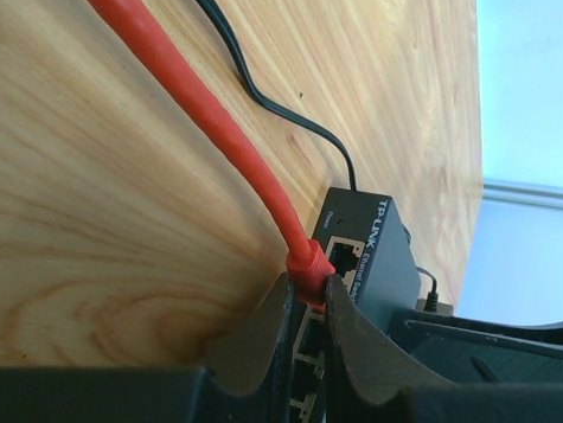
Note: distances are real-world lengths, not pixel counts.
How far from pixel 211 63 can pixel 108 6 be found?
0.036 meters

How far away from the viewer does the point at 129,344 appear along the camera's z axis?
3.93 inches

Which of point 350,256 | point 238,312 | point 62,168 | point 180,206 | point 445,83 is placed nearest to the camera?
point 62,168

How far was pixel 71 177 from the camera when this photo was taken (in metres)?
0.082

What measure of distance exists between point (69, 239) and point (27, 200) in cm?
1.1

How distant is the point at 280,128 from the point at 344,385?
0.087m

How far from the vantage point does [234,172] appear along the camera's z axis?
123 millimetres

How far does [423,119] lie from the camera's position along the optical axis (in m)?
0.299

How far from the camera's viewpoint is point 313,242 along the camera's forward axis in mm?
139

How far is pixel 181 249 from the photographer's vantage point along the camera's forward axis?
0.110 metres

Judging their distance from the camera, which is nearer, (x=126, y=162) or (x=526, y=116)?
(x=126, y=162)

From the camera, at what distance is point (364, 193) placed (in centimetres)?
17.4

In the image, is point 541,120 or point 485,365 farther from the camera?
point 541,120

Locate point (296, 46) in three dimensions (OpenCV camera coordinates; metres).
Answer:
(0.005, -0.050, 0.141)

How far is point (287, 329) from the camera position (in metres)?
0.106

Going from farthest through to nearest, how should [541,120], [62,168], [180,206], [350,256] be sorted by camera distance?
1. [541,120]
2. [350,256]
3. [180,206]
4. [62,168]

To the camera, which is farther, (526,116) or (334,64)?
(526,116)

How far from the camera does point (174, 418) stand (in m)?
0.033

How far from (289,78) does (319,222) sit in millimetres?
56

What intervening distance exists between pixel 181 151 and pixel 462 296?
715 millimetres

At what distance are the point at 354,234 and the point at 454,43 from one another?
0.244m

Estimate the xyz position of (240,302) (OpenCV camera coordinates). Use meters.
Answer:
(-0.012, 0.027, 0.136)

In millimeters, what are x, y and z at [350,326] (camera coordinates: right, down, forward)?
(15, 25, 100)
